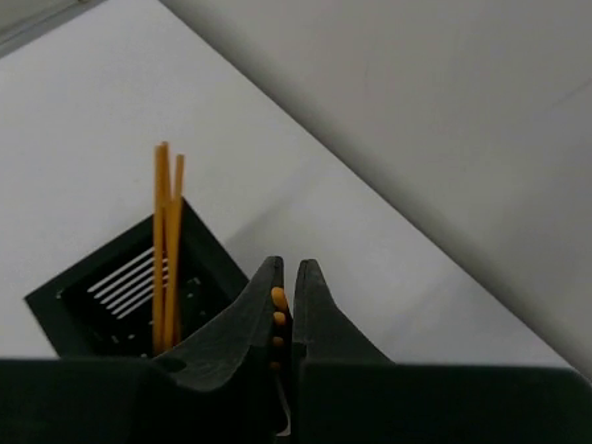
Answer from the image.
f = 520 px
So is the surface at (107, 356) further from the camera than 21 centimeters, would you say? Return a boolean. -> true
